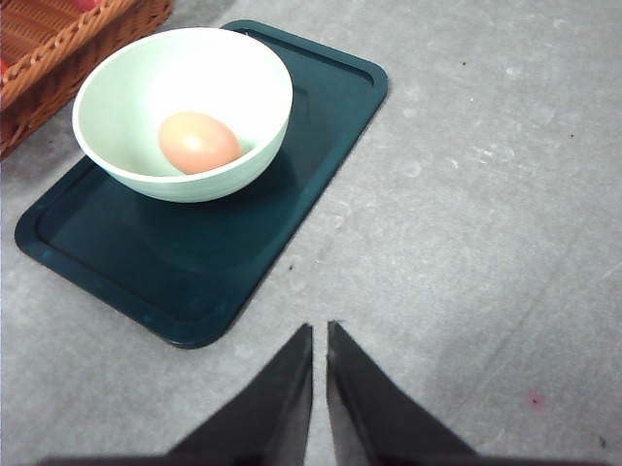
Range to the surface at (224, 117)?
32.2 centimeters

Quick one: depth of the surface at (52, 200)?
30.3 centimeters

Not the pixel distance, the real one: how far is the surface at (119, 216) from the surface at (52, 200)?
4.9 centimeters

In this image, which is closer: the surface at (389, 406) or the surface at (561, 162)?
The surface at (389, 406)

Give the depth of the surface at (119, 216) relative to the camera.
29.9 centimeters

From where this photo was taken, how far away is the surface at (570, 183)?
31.3 centimeters

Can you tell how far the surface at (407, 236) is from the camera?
29.3 centimeters

